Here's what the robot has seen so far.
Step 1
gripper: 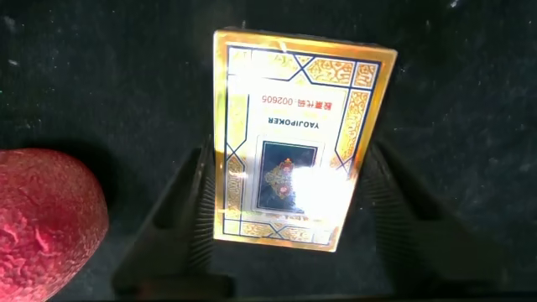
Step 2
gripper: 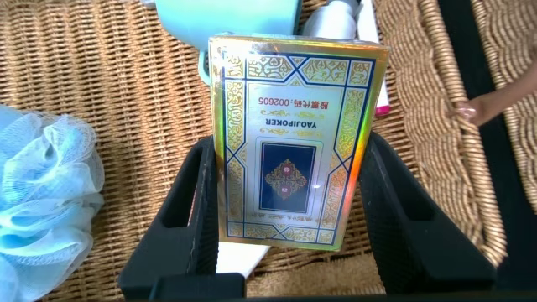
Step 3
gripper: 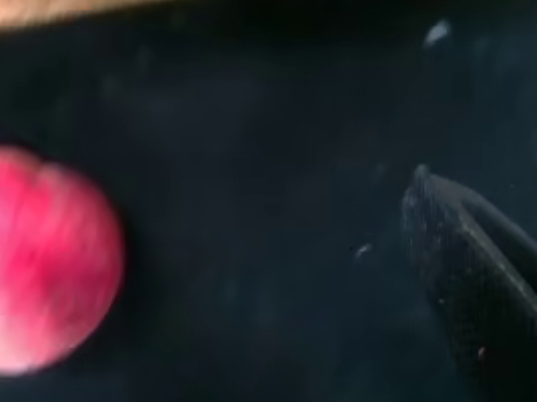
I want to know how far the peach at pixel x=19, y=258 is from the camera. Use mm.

approx. 165 mm

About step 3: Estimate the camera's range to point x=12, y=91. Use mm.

approx. 223 mm

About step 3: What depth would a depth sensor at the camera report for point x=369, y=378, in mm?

approx. 258 mm

